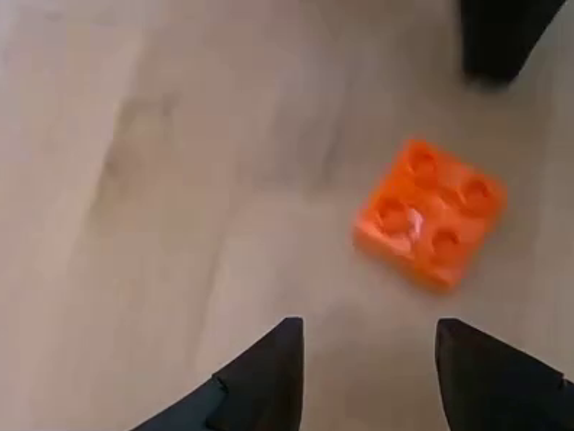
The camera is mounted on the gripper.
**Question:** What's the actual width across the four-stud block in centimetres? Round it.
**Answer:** 3 centimetres

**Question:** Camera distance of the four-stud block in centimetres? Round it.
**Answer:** 13 centimetres

